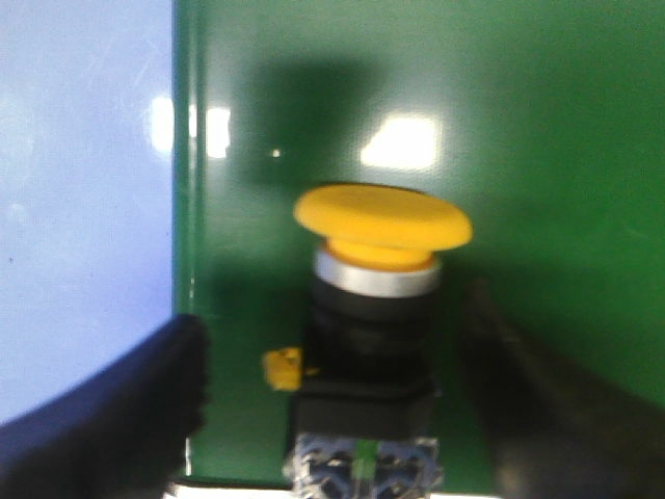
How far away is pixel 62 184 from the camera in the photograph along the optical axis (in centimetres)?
14.4

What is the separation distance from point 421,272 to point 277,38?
2.69 inches

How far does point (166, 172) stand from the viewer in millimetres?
142

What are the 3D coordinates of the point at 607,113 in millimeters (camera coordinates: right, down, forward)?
(72, -29, 134)

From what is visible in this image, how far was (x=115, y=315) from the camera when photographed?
5.96 inches

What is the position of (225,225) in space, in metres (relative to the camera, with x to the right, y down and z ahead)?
(-0.029, 0.000, 0.139)

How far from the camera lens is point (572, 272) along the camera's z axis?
142 mm

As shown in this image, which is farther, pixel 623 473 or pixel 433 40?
pixel 433 40

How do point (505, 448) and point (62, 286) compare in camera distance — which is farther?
point (62, 286)

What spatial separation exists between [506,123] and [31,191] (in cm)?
13.2

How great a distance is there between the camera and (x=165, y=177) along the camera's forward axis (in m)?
0.142

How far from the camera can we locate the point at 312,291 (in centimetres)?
12.7

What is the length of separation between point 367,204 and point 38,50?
9.7 cm

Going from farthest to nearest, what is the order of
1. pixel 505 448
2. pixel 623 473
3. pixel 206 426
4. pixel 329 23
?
1. pixel 206 426
2. pixel 329 23
3. pixel 505 448
4. pixel 623 473

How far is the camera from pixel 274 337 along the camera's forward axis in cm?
14.4

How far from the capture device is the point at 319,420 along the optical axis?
113 millimetres

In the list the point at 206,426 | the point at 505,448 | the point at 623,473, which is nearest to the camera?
the point at 623,473

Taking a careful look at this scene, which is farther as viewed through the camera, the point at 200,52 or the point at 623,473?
the point at 200,52

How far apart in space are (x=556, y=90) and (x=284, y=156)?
0.073 metres

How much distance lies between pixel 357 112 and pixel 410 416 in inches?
2.96

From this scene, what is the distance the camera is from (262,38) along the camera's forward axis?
0.129 m

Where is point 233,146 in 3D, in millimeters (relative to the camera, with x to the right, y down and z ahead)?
(-26, -21, 135)
